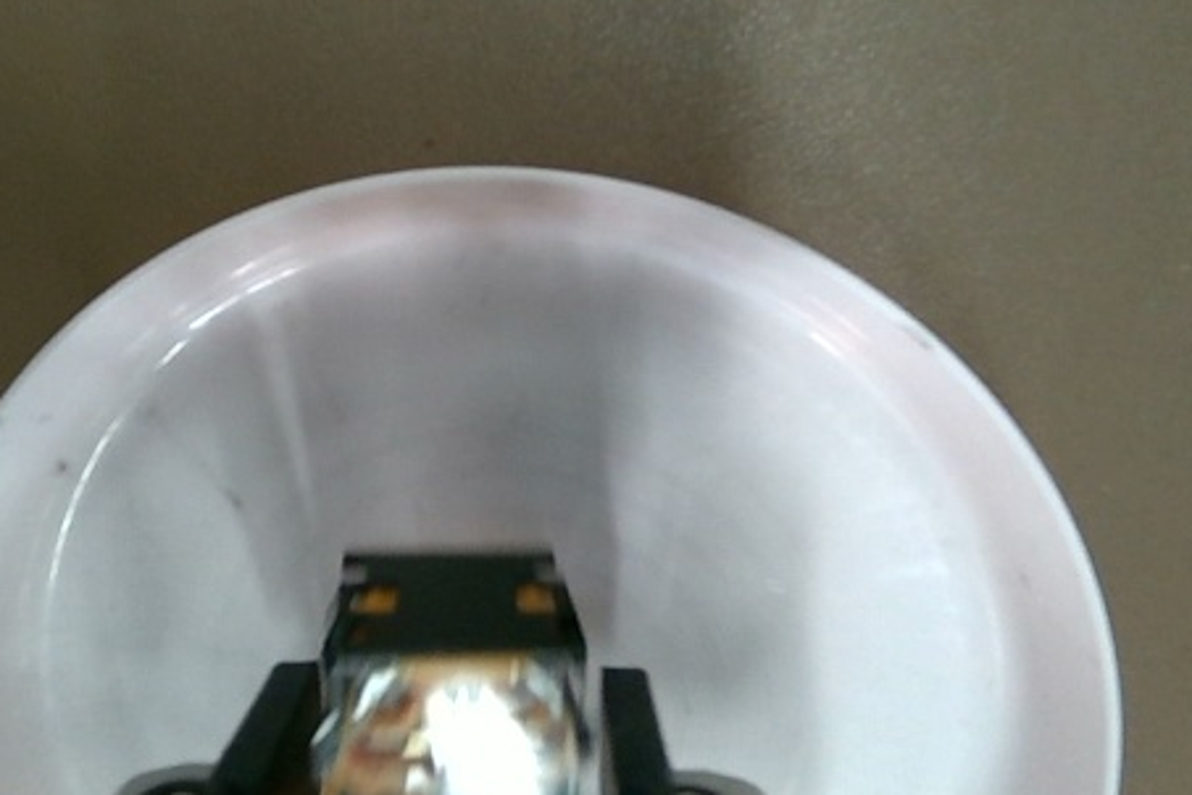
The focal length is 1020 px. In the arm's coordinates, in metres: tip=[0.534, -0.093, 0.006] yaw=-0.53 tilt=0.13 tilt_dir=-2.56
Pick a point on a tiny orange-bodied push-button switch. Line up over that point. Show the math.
Tiny orange-bodied push-button switch: pixel (453, 735)
Going straight down, the gripper lands at: (465, 727)
Offset right in the image ≈ 0.003 m
Offset up in the image ≈ 0.023 m
Image right, in the arm's axes = (cos(yaw), sin(yaw)) = (cos(-0.53), sin(-0.53)) = (0.863, -0.506)
Image up, in the arm's axes = (-sin(yaw), cos(yaw)) = (0.506, 0.863)
Move = offset right × image right + offset up × image up = 0.003 × (0.863, -0.506) + 0.023 × (0.506, 0.863) = (0.014, 0.018) m
Target = tip + move = (0.534, -0.093) + (0.014, 0.018) = (0.548, -0.075) m
Length of the move = √(0.014² + 0.018²) = 0.023 m
Lined up before the move (within 0.02 m)? 0.023 ≥ 0.02, so no
